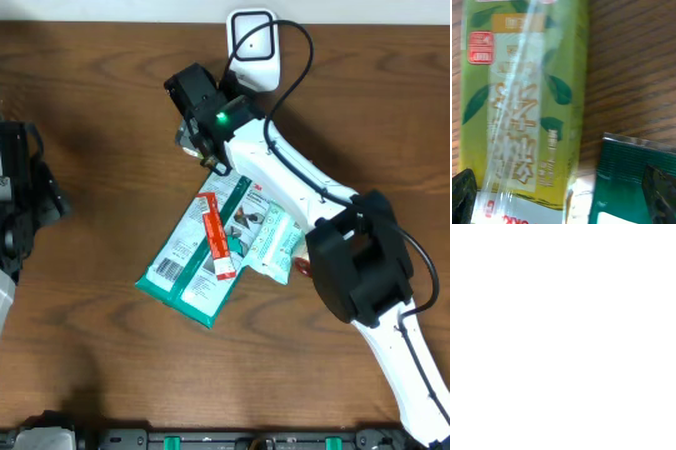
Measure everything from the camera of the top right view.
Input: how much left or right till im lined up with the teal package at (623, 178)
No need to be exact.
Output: right 40 millimeters
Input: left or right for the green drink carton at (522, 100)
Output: left
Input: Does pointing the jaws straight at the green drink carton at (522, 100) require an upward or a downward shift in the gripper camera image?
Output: up
